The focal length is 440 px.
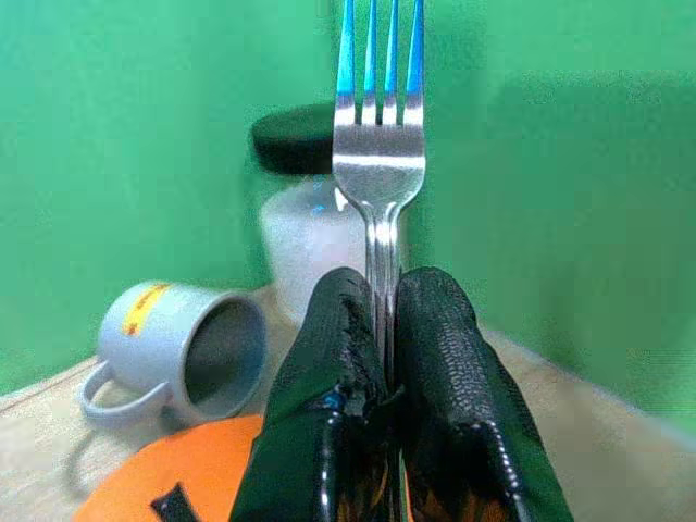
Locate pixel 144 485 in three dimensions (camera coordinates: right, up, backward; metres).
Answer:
(-0.109, -0.123, -0.235)

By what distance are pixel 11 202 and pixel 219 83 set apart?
0.164 metres

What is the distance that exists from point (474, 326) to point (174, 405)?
243mm

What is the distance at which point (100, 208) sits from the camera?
12.62 inches

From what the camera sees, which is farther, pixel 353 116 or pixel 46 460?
pixel 46 460

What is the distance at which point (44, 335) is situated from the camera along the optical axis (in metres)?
0.326

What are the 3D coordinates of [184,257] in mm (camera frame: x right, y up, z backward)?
(-134, -1, -359)

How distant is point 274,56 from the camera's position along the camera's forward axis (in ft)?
1.131

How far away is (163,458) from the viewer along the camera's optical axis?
0.247 meters

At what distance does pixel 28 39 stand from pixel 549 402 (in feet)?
1.299

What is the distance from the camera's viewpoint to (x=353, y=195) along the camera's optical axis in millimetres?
106

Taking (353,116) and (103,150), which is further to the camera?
(103,150)

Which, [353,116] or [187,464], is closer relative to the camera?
[353,116]

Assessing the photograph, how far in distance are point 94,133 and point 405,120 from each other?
277 millimetres

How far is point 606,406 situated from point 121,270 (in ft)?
1.136

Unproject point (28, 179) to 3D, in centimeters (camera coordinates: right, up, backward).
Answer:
(-21.5, 5.1, -29.6)

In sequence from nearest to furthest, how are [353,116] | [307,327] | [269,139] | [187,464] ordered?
[307,327] → [353,116] → [187,464] → [269,139]

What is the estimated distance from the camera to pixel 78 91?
0.965 feet

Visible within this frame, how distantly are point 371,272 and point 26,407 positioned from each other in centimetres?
36.5

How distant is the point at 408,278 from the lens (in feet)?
0.287

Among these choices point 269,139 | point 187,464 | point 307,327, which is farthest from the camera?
point 269,139

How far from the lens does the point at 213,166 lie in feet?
1.142

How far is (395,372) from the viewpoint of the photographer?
79 millimetres
